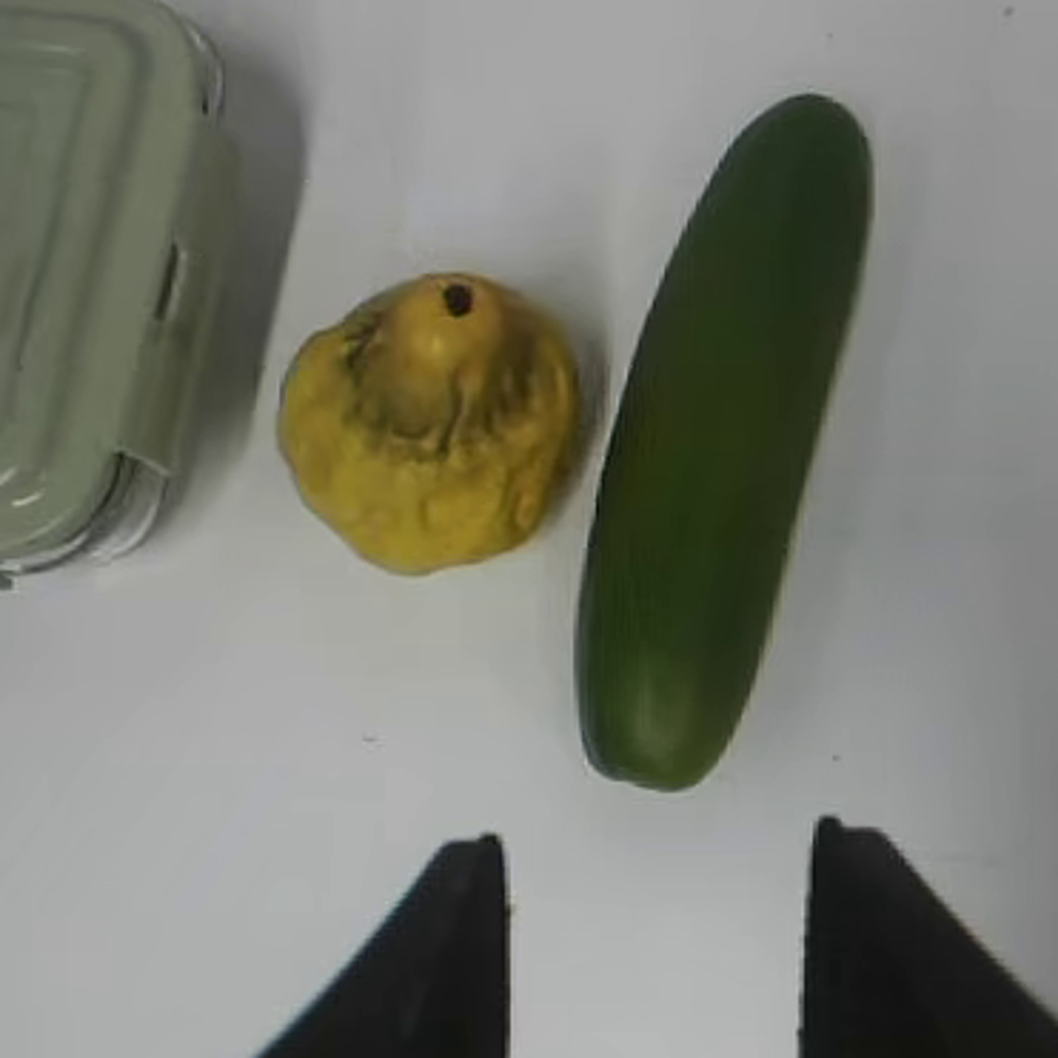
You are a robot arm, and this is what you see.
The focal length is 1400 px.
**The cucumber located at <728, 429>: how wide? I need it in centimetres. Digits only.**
5

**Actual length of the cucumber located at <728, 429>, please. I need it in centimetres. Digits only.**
17

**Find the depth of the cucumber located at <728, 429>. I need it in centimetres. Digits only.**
32

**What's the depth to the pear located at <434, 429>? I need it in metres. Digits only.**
0.30

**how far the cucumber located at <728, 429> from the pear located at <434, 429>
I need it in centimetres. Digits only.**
7

